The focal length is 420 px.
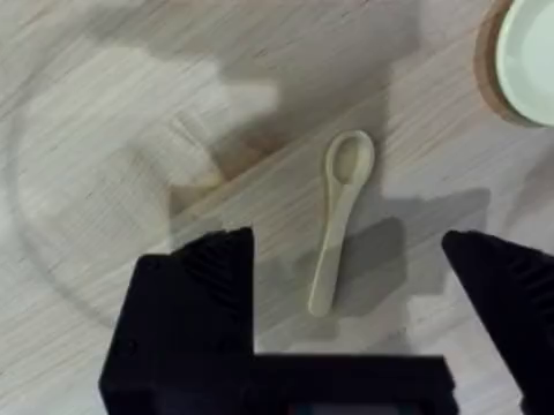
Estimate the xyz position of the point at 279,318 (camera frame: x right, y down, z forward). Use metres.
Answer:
(0.002, 0.069, 0.259)

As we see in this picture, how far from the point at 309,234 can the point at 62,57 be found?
0.161 metres

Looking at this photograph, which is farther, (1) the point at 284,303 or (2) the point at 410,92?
(1) the point at 284,303

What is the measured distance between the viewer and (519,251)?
0.615ft

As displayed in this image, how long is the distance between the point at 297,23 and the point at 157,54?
2.84 inches

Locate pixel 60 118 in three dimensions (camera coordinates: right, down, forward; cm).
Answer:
(-11.3, -4.7, 21.5)

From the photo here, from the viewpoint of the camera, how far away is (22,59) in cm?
20.6

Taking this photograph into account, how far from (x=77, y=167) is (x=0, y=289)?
9.0 centimetres

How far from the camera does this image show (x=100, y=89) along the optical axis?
0.213m

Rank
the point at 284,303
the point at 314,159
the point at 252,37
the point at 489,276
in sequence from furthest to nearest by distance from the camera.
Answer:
1. the point at 284,303
2. the point at 314,159
3. the point at 252,37
4. the point at 489,276

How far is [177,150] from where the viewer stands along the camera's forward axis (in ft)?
0.738

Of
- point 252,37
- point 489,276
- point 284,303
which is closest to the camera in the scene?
point 489,276

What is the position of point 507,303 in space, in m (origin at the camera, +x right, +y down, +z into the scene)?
(0.095, 0.040, 0.178)

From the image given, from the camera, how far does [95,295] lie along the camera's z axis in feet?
0.803

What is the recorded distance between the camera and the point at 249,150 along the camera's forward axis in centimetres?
22.9

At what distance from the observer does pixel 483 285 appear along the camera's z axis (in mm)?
190

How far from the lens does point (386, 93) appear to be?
0.227 m

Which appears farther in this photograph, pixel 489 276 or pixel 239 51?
pixel 239 51

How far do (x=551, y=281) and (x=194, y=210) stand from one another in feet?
0.560

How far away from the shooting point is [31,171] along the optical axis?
0.221 metres

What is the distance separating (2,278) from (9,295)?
1.1 centimetres

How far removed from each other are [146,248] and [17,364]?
0.376 ft

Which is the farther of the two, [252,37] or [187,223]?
[187,223]
